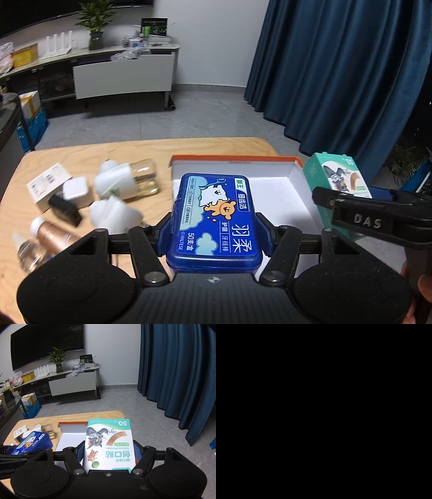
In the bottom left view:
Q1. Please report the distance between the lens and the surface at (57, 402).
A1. The camera is 1376 millimetres from the surface at (57, 402).

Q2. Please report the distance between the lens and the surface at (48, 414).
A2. The camera is 1153 millimetres from the surface at (48, 414).

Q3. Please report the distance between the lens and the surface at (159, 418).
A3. The camera is 1036 millimetres from the surface at (159, 418).

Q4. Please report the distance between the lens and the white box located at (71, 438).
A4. The camera is 315 millimetres from the white box located at (71, 438).

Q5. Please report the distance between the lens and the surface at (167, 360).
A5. The camera is 839 millimetres from the surface at (167, 360).

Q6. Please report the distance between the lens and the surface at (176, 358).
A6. The camera is 736 millimetres from the surface at (176, 358).

